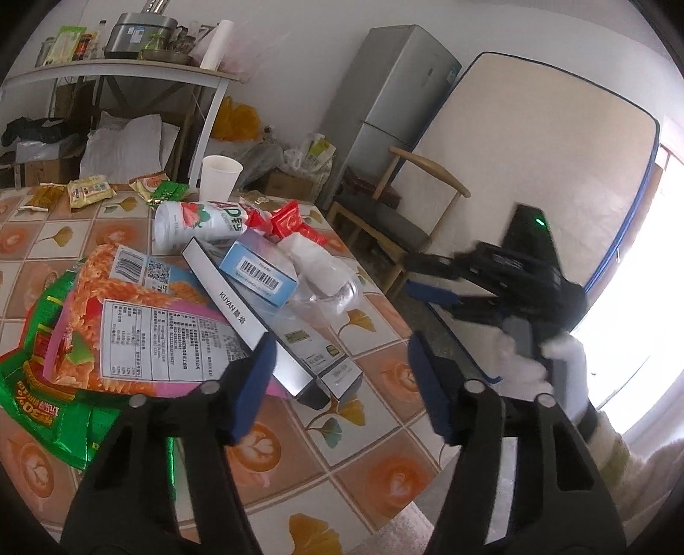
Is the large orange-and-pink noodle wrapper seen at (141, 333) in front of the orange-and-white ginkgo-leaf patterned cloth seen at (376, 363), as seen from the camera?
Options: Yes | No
Yes
